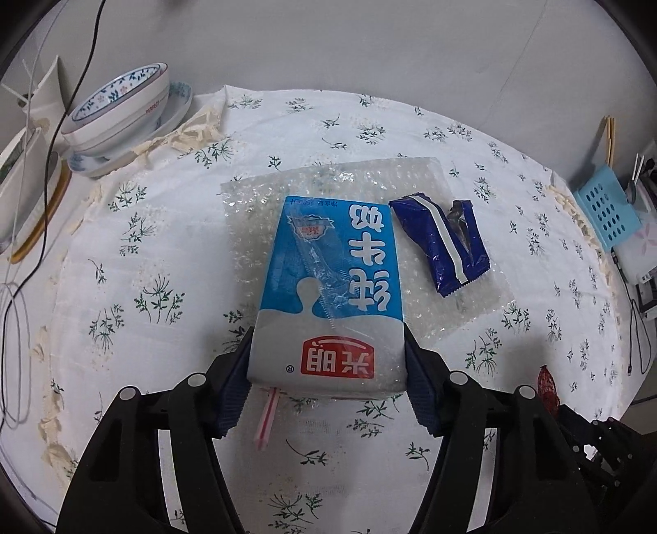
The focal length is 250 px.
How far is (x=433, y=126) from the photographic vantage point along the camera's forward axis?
11.73 inches

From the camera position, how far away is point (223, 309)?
0.544 ft

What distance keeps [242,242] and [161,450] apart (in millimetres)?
174

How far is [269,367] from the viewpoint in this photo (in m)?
0.09

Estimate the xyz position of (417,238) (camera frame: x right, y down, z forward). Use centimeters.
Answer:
(7.3, -2.6, 19.2)

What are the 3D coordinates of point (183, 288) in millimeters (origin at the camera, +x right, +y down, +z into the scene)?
(-106, 13, 167)

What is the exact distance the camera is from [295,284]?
0.11 meters

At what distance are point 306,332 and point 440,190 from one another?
0.22 metres

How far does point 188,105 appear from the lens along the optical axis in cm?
22.3

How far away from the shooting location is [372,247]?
0.399ft

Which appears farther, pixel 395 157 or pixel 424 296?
pixel 395 157

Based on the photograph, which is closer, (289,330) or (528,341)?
(289,330)

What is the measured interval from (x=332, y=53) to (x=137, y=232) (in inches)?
12.18

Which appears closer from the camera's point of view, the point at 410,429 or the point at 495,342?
the point at 410,429

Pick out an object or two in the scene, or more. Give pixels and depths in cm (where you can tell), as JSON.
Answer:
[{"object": "floral tablecloth", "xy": [144, 246], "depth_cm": 17.4}, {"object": "pink straw", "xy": [266, 418]}, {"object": "bubble wrap", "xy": [329, 180], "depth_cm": 22.5}, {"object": "milk carton", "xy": [329, 296], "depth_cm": 10.7}]

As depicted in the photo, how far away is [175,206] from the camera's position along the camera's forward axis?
0.631ft

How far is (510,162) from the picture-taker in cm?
31.0

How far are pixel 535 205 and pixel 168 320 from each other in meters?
0.47
